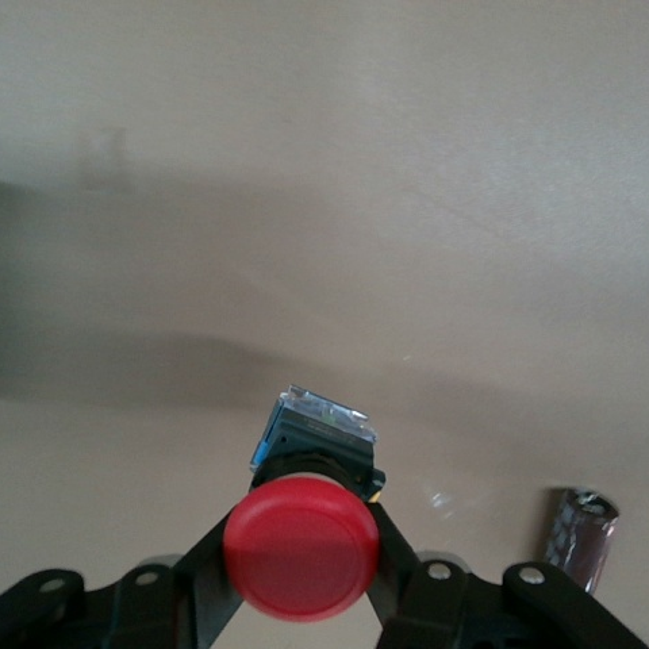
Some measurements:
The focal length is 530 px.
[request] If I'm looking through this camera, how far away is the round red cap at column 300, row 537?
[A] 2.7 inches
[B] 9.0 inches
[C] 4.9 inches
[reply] [C] 4.9 inches
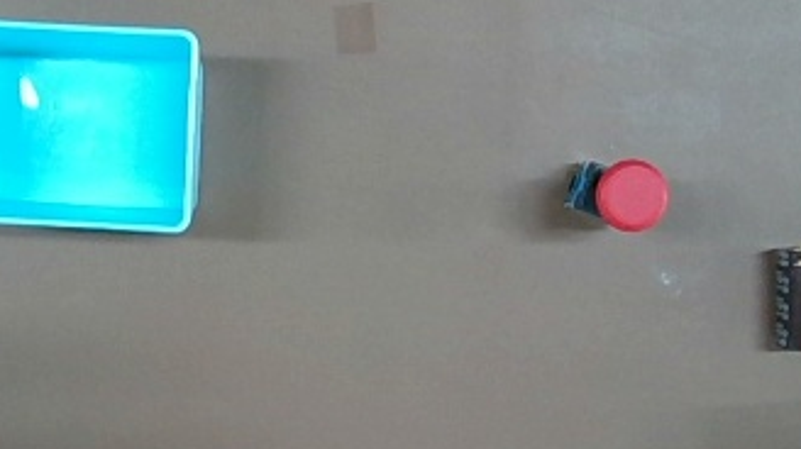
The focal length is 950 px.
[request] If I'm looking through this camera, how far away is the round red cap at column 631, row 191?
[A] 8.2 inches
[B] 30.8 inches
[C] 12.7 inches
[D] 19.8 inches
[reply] [D] 19.8 inches
